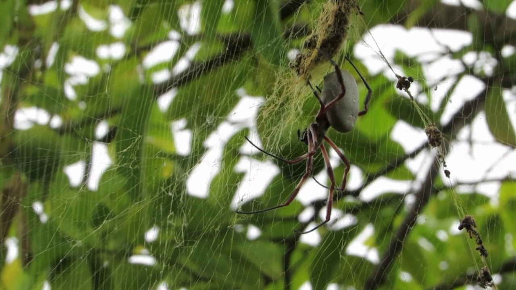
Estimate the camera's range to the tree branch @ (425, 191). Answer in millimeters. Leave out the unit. 812
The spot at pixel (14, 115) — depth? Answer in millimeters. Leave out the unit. 834
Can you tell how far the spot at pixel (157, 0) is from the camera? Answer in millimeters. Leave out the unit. 779
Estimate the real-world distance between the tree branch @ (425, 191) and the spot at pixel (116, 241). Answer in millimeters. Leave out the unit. 323
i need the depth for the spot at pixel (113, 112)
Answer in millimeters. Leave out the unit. 783
